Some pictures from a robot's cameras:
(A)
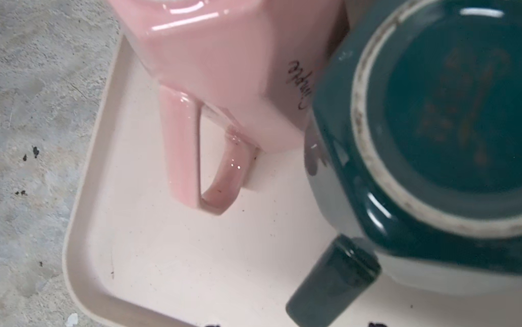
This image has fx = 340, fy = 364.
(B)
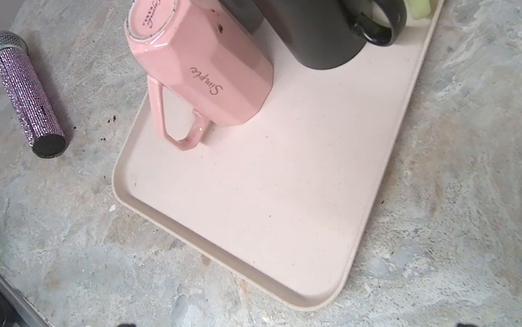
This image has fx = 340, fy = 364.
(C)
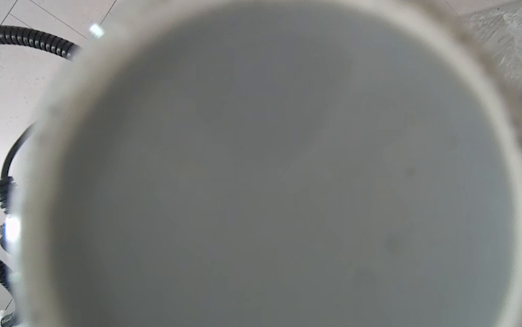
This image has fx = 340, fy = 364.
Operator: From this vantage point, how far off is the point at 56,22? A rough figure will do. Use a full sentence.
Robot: The distance between the lens and the point at 56,22 is 65 cm.
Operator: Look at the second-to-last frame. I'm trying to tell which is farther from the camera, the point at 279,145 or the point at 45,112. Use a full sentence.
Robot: Of the point at 279,145 and the point at 45,112, the more distant from the viewpoint is the point at 45,112.
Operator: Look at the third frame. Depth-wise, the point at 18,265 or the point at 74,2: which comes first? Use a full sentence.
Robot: Out of the point at 18,265 and the point at 74,2, closest to the camera is the point at 18,265.
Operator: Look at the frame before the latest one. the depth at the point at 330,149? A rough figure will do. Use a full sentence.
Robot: Relative to the camera, the point at 330,149 sits at a depth of 28 cm.
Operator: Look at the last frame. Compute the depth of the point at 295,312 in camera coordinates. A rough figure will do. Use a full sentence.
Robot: The camera sees the point at 295,312 at a depth of 6 cm.
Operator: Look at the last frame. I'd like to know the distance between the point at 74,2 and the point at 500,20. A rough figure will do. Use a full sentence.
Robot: The distance from the point at 74,2 to the point at 500,20 is 75 cm.
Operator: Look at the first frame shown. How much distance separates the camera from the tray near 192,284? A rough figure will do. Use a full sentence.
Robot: The tray near 192,284 has a depth from the camera of 19 cm.
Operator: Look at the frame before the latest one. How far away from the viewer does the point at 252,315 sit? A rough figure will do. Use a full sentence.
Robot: In camera coordinates, the point at 252,315 has a depth of 28 cm.
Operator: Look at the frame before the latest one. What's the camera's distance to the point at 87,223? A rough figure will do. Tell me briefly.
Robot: The depth at the point at 87,223 is 40 cm.
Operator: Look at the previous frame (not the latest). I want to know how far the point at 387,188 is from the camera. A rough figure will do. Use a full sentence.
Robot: From the look of it, the point at 387,188 is 25 cm from the camera.
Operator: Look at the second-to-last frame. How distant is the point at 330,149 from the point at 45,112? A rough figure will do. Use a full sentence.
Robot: The vector from the point at 45,112 to the point at 330,149 has a length of 37 cm.
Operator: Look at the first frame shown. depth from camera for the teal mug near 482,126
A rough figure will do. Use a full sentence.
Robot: The picture puts the teal mug near 482,126 at a depth of 6 cm.
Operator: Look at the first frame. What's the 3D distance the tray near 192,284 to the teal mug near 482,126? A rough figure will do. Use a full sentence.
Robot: The estimated distance from the teal mug near 482,126 to the tray near 192,284 is 17 cm.
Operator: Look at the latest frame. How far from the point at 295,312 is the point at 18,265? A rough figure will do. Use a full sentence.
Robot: The vector from the point at 18,265 to the point at 295,312 has a length of 6 cm.
